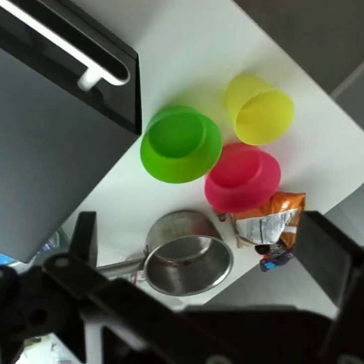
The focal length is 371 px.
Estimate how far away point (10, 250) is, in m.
0.409
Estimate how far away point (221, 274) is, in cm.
66.3
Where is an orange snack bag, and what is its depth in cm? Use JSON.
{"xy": [272, 217], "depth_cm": 62.1}
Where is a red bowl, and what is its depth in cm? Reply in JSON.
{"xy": [242, 177], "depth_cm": 61.2}
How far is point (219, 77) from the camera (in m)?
0.518
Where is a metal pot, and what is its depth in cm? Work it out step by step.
Pixel: (188, 254)
Opposite edges: (147, 236), (192, 294)
Size in the image = √((192 − 147)² + (294 − 236)²) = 73 px
Actual size ≈ 13.7 cm
Distance = focal length × actual size ÷ size in the image = 371 × 13.7 ÷ 73 = 69.6 cm
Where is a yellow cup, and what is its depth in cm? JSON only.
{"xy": [264, 115], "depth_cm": 52.4}
